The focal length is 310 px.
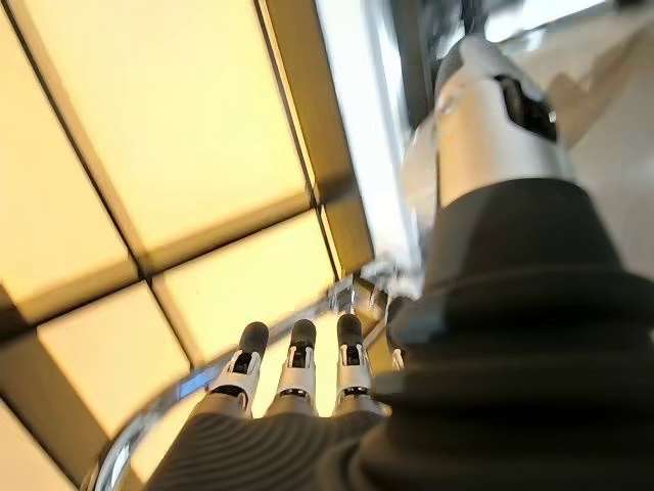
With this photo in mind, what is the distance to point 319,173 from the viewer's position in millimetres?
436

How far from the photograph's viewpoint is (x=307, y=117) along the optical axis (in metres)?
0.411

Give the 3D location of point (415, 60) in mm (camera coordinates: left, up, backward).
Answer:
(-89, 177, -302)

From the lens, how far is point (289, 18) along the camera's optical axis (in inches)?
14.36

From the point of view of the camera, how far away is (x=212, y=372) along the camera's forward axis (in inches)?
12.71

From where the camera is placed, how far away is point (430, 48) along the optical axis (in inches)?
11.39

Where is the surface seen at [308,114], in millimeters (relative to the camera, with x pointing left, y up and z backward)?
(18, 173, -409)

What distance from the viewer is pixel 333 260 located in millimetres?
476

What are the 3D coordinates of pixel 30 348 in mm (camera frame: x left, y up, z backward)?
(320, -112, -343)

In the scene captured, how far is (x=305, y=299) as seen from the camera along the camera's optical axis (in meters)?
0.466

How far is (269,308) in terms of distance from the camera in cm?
44.7

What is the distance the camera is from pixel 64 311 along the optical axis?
1.146ft
